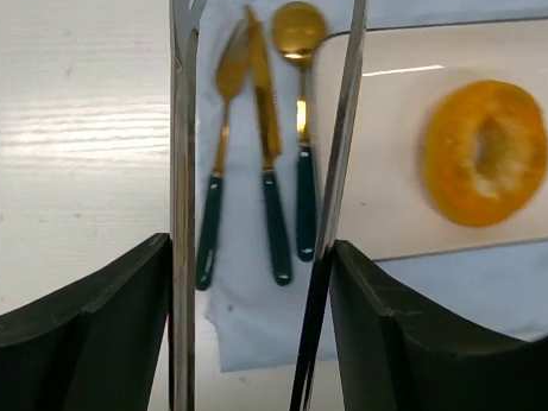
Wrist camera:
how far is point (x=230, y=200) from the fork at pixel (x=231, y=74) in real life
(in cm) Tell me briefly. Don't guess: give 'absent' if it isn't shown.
Roughly 8.6 cm in a straight line.

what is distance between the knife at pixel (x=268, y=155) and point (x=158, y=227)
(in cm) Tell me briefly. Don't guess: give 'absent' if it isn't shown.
Around 9.2 cm.

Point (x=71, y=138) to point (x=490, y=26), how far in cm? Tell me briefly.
I'd say 29.4 cm.

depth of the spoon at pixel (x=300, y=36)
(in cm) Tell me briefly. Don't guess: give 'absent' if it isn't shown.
Estimated at 32.0 cm.

